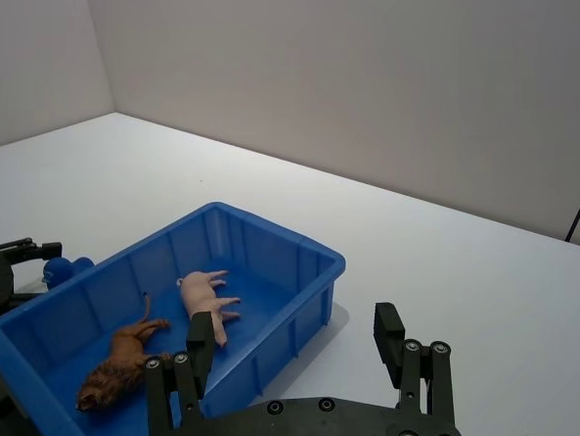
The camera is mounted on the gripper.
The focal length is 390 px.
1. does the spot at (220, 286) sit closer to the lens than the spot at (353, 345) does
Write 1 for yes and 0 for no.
0
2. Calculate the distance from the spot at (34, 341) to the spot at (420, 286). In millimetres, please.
366 mm.
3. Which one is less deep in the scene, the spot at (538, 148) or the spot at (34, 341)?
The spot at (34, 341).
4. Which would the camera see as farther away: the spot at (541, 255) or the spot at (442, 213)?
The spot at (442, 213).
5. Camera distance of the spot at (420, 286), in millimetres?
416 mm.
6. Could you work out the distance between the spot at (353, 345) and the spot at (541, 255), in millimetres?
265 mm.
